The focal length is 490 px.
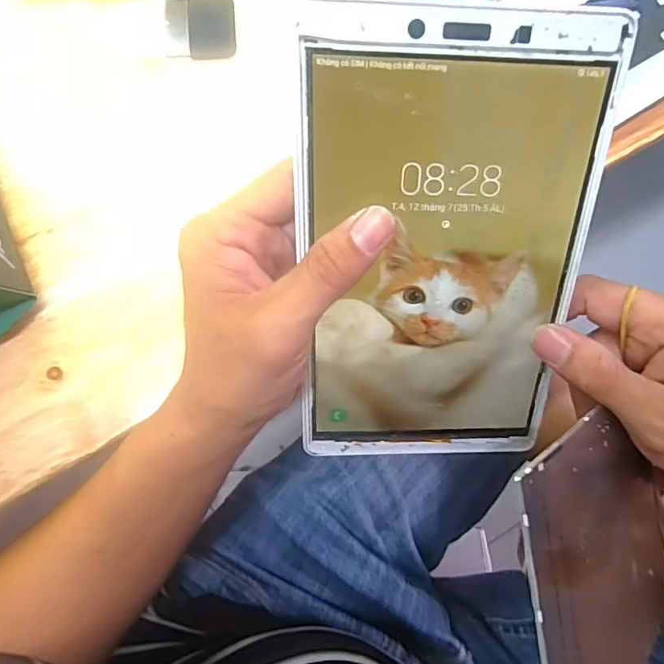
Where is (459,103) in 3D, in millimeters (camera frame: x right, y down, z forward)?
(47, -83, 166)

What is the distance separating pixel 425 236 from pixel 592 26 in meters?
0.09

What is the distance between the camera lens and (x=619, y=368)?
199 mm

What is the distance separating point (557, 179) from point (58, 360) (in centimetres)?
25.0

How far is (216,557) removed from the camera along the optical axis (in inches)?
15.73

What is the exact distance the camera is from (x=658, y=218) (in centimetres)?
91.8

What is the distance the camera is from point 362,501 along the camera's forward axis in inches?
15.79

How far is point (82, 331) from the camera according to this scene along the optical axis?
265 millimetres

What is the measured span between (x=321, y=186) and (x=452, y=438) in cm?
14.9

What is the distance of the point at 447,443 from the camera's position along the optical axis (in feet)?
0.85

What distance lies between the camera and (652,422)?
0.20 m

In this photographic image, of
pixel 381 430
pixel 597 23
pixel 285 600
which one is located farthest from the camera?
pixel 285 600

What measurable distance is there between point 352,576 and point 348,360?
226 mm

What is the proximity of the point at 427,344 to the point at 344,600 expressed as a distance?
0.25 meters

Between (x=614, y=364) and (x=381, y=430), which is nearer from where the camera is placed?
(x=614, y=364)

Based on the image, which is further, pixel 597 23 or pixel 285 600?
pixel 285 600

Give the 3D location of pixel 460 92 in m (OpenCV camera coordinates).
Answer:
(0.046, -0.086, 0.164)

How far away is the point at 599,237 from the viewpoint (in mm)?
974

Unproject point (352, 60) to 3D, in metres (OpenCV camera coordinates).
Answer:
(0.007, -0.094, 0.159)

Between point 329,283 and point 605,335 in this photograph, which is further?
point 605,335

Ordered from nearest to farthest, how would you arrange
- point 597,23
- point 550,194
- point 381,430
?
point 597,23 → point 550,194 → point 381,430

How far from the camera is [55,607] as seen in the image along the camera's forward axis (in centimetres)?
25.1

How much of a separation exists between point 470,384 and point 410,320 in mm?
48
